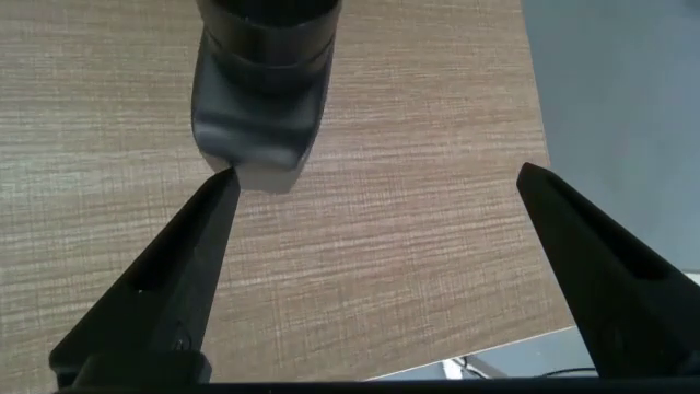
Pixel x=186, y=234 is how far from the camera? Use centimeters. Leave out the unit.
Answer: 8.8
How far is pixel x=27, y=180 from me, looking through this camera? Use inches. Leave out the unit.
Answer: 6.8
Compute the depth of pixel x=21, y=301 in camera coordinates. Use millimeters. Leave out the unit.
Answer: 168
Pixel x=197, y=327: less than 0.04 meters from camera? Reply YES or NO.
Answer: NO.
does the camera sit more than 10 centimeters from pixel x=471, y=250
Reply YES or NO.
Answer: YES.
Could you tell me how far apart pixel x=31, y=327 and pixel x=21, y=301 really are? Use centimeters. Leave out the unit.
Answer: 1.3
